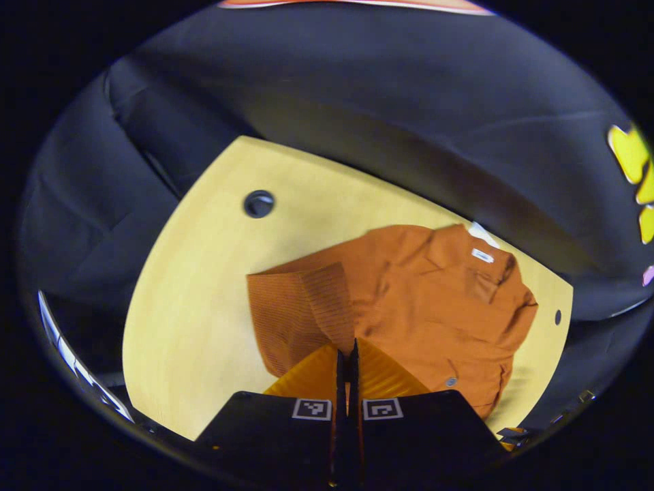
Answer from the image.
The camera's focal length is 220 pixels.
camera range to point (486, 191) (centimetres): 25.7
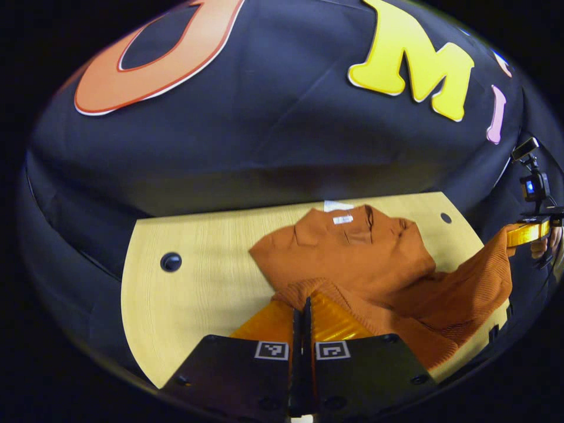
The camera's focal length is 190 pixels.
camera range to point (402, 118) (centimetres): 24.2
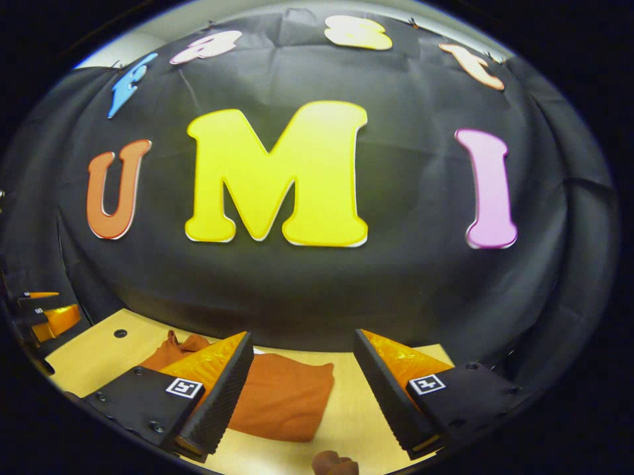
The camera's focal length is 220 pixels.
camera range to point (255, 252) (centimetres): 37.2
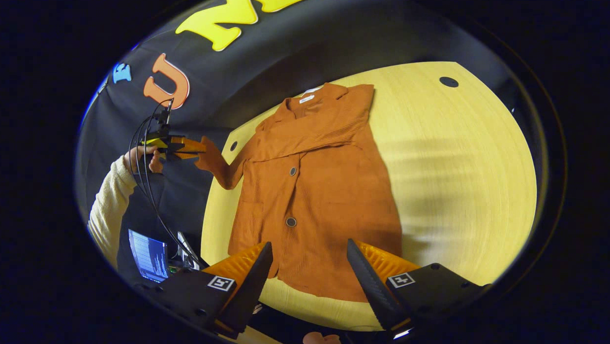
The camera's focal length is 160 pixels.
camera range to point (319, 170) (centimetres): 32.3
